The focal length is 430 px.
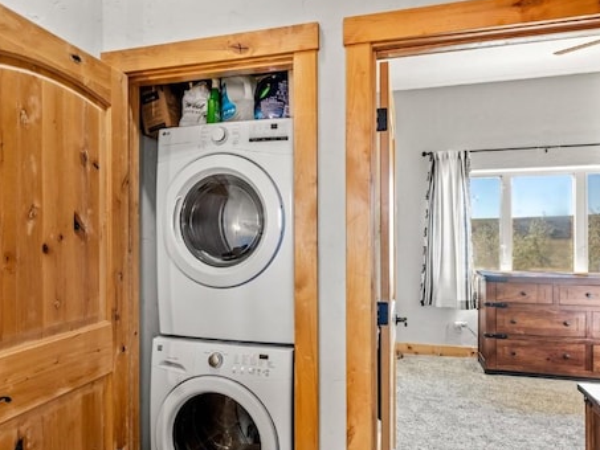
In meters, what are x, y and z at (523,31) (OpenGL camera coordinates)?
(0.72, 0.63, -1.45)

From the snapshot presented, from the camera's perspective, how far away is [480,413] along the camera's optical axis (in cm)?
315

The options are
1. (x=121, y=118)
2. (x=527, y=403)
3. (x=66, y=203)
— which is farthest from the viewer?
(x=527, y=403)

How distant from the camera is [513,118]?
449 cm

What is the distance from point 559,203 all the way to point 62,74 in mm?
4569

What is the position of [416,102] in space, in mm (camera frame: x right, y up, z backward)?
(1255, 1317, -4770)

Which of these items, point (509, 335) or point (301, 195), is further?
point (509, 335)

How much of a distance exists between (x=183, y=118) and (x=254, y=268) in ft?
2.55

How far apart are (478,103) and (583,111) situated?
95 cm

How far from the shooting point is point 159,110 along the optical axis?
6.46 feet

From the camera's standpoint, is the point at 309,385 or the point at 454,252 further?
the point at 454,252

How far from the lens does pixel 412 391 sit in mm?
3578

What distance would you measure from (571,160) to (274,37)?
12.5 ft

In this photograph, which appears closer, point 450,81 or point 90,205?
point 90,205

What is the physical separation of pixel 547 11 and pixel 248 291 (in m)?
1.39

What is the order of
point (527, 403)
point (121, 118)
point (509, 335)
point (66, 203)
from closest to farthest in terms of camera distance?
point (66, 203)
point (121, 118)
point (527, 403)
point (509, 335)

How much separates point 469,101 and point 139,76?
12.4 ft

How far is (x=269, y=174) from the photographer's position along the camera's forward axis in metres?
1.72

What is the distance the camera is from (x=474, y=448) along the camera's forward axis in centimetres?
264

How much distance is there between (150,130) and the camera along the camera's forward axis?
6.73 feet

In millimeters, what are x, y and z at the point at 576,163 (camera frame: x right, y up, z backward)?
(2674, 590, -4279)

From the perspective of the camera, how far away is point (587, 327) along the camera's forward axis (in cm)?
382

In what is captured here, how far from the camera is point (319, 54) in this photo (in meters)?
1.60
